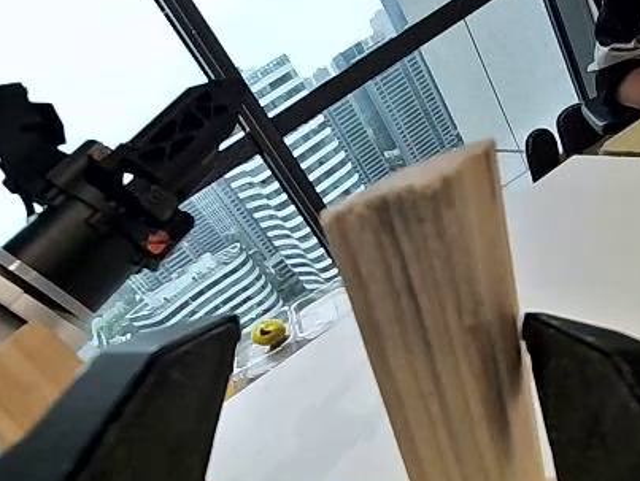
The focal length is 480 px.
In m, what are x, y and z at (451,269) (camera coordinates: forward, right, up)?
(0.082, 0.023, -0.005)

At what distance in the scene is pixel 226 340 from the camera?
0.092 metres

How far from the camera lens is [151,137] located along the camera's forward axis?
250 millimetres

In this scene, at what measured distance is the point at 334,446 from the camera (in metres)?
0.397

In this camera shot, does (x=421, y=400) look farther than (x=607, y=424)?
Yes

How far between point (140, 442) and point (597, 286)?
0.400 m

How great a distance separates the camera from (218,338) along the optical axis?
90 millimetres

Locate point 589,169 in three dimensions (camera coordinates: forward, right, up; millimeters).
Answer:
(560, 324, 87)

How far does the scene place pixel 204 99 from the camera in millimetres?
254

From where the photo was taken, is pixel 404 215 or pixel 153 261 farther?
pixel 153 261

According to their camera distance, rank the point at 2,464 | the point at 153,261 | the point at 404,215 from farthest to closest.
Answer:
the point at 153,261 > the point at 404,215 > the point at 2,464

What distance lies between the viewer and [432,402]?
0.088 meters

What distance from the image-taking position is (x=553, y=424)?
0.078m

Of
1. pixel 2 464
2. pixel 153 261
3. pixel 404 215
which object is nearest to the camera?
pixel 2 464

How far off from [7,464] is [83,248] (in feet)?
0.646

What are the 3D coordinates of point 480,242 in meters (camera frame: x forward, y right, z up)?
(0.084, 0.029, 0.000)

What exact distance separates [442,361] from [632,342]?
0.032 meters

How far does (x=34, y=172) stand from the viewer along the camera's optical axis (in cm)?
24.9

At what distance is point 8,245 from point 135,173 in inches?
2.49

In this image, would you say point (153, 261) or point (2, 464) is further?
point (153, 261)

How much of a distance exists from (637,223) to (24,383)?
46.4cm

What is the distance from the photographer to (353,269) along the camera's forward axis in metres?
0.088

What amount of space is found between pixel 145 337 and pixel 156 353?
0.010 m
